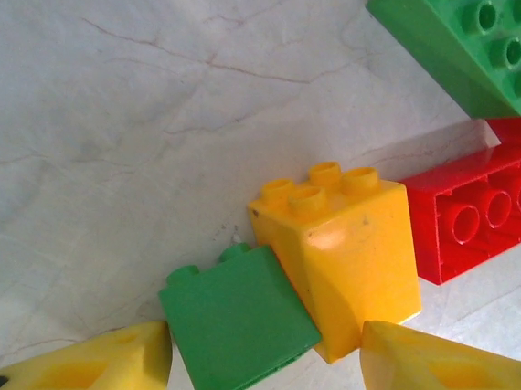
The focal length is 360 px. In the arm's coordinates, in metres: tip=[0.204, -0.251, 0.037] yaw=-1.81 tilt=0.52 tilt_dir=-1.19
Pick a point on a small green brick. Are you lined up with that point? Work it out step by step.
Small green brick: at (236, 327)
Spot straight below the gripper: (265, 340)
Gap right in the image ≈ -0.007 m
Gap up in the image ≈ 0.005 m
Image right, in the arm's axes = (cos(yaw), sin(yaw)) = (cos(-1.81), sin(-1.81)) = (-0.237, -0.972)
Image up, in the arm's axes = (-sin(yaw), cos(yaw)) = (0.972, -0.237)
Move = gap right · image right + gap up · image up = -0.007 · (-0.237, -0.972) + 0.005 · (0.972, -0.237) = (0.007, 0.006) m
Target = tip + move = (0.204, -0.251) + (0.007, 0.006) = (0.211, -0.245) m
Length of the move = √(0.007² + 0.006²) = 0.009 m
Lined up (within 0.02 m)? 0.009 < 0.02, so yes
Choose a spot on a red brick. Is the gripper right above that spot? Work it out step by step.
Red brick: at (487, 213)
Spot straight below the gripper: (265, 340)
Gap right in the image ≈ 0.081 m
Gap up in the image ≈ 0.027 m
Image right, in the arm's axes = (cos(yaw), sin(yaw)) = (cos(-1.81), sin(-1.81)) = (-0.237, -0.972)
Image up, in the arm's axes = (-sin(yaw), cos(yaw)) = (0.972, -0.237)
Move = gap right · image right + gap up · image up = 0.081 · (-0.237, -0.972) + 0.027 · (0.972, -0.237) = (0.007, -0.085) m
Target = tip + move = (0.204, -0.251) + (0.007, -0.085) = (0.211, -0.336) m
Length of the move = √(0.007² + (-0.085)²) = 0.085 m
Lined up (within 0.02 m)? 0.085 ≥ 0.02, so no
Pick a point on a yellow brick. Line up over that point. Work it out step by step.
Yellow brick: at (341, 258)
Spot straight below the gripper: (265, 340)
Gap right in the image ≈ 0.016 m
Gap up in the image ≈ 0.022 m
Image right, in the arm's axes = (cos(yaw), sin(yaw)) = (cos(-1.81), sin(-1.81)) = (-0.237, -0.972)
Image up, in the arm's axes = (-sin(yaw), cos(yaw)) = (0.972, -0.237)
Move = gap right · image right + gap up · image up = 0.016 · (-0.237, -0.972) + 0.022 · (0.972, -0.237) = (0.018, -0.021) m
Target = tip + move = (0.204, -0.251) + (0.018, -0.021) = (0.222, -0.272) m
Length of the move = √(0.018² + (-0.021)²) = 0.028 m
Lined up to begin with (within 0.02 m)? 0.028 ≥ 0.02, so no
